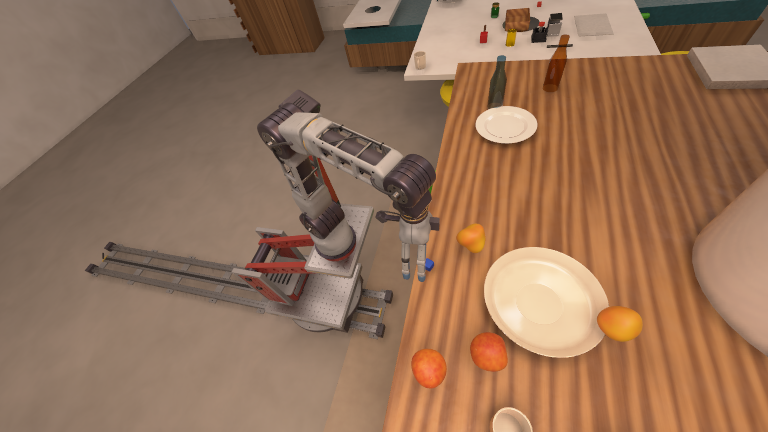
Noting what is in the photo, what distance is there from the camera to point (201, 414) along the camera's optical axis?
1.787 meters

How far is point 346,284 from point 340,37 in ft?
13.483

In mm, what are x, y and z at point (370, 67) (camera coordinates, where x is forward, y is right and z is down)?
(3849, -171, -1877)

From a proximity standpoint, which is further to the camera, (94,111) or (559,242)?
(94,111)

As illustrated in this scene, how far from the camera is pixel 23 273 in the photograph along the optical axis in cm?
272.9

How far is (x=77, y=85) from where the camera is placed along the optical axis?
421.2 cm

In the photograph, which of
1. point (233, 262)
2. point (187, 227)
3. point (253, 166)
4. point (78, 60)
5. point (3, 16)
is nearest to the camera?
point (233, 262)

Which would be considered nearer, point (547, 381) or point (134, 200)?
point (547, 381)

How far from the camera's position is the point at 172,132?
146.95 inches

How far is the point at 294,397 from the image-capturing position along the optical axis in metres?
1.757

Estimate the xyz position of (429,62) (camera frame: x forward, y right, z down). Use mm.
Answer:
(2144, 320, -1081)

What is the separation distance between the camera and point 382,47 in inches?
133.77

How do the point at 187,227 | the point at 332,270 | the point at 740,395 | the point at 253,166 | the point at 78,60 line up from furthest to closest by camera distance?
the point at 78,60, the point at 253,166, the point at 187,227, the point at 332,270, the point at 740,395

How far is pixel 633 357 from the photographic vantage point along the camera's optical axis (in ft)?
2.586

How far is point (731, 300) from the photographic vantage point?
0.770 meters

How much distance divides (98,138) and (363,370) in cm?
461.8

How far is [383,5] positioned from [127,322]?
3.759m

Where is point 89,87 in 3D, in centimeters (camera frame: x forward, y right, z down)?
(434.2, -419.9, -183.2)

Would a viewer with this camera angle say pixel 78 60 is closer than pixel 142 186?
No

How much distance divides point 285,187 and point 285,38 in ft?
9.039

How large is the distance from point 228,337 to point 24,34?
4.767 metres

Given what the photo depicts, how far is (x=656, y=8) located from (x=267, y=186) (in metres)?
3.708

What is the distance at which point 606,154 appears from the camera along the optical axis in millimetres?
1190
